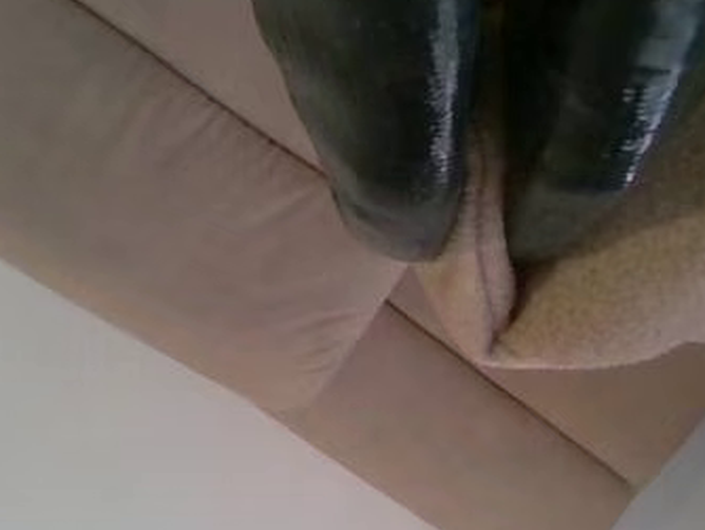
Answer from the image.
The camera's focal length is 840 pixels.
How far into the scene is the spot at pixel x=549, y=478, counting from the camera?
101 centimetres.

Is the spot at pixel x=233, y=98 nearer to the point the photo was taken from than the spot at pixel x=361, y=408? Answer yes or no.
Yes.

closest to cam between the spot at pixel x=680, y=81 and the spot at pixel x=22, y=169?
The spot at pixel x=680, y=81.

Which is closer: the spot at pixel x=446, y=505, the spot at pixel x=269, y=155?
The spot at pixel x=269, y=155.

how far is the spot at pixel x=680, y=81 from the spot at pixel x=446, y=505 in real life
99 centimetres.

Find the real distance, not the image one, between the spot at pixel x=269, y=155 and the spot at pixel x=361, y=408.
39 centimetres.

